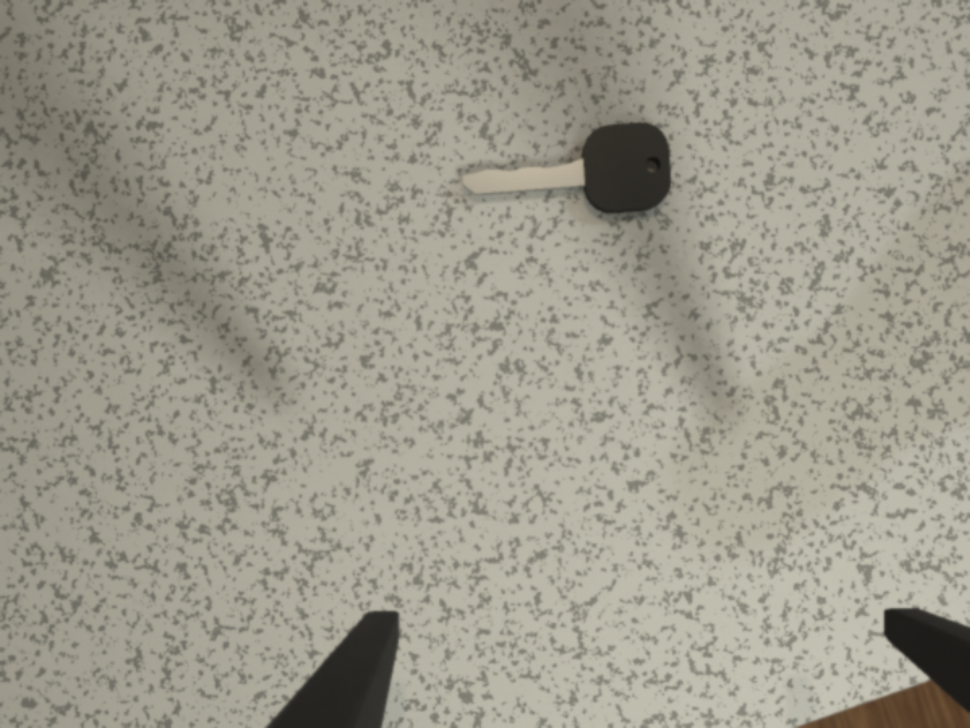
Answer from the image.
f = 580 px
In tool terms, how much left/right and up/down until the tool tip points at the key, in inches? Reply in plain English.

Go 0.0 in to the left and 4.0 in up.

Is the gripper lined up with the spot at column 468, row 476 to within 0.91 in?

No.

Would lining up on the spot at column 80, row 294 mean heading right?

No.

